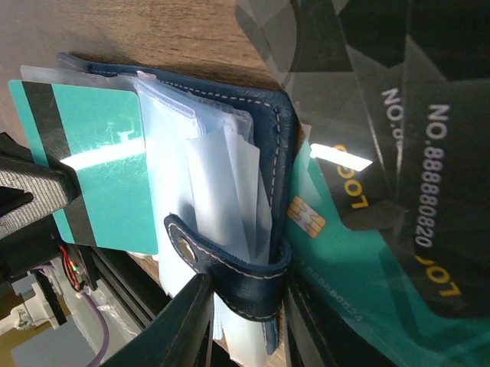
On a round trip from its current spot to the teal credit card at (86, 128) and back, does the gripper's outbound leg head left in the camera view?
=> yes
If a robot cleared objects in order of distance from the camera, nearest first, would the black VIP card at (302, 30) be cleared before the teal credit card at (86, 128)?
=> yes
A gripper starting at the camera moves straight at a fixed speed. Which of the black VIP card at (302, 30) or the teal credit card at (86, 128) takes more time to reach?
=> the teal credit card
Suppose the teal credit card at (86, 128) leans over sideways onto the black VIP card at (302, 30). Which side of the teal credit card at (86, 128) should be propped, left or right, camera's view?
=> right
